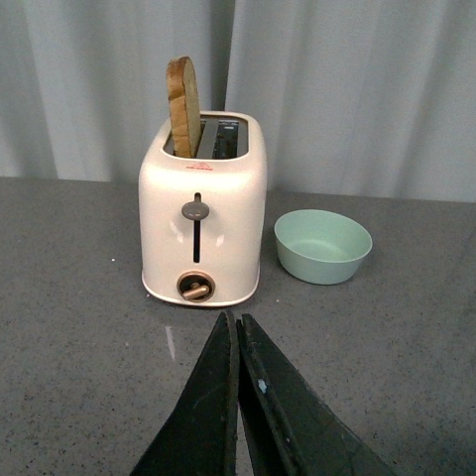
Prompt: how far the toaster at x=202, y=203 from the mint-green bowl at x=323, y=245
Give it in mm.
Response: 265 mm

Prompt: need width of the mint-green bowl at x=323, y=245
Give it in mm.
Response: 114 mm

Prompt: Compare the mint-green bowl at x=323, y=245 with the toaster at x=202, y=203: which one is closer to the camera?
Response: the toaster

Prompt: Does the toaster at x=202, y=203 measure wider than 70 mm across? Write 1 for yes and 0 for no.
Response: 1

